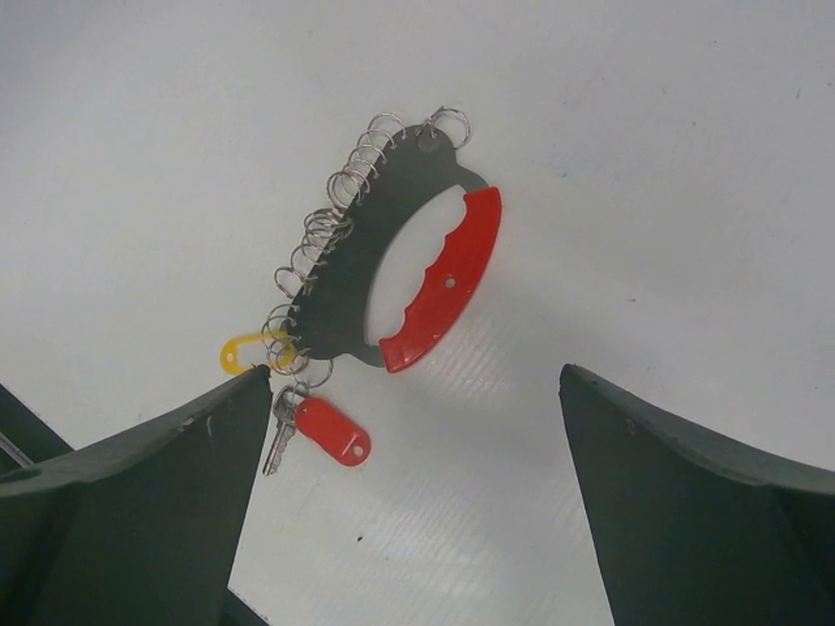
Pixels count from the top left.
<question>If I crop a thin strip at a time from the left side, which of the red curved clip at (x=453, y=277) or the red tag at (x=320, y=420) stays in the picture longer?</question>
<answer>The red curved clip</answer>
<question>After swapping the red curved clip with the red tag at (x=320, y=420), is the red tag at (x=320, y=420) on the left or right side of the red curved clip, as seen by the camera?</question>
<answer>Right</answer>
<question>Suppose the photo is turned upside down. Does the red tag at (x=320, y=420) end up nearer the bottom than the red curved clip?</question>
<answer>No</answer>
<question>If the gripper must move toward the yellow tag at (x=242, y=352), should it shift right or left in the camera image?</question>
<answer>Left</answer>
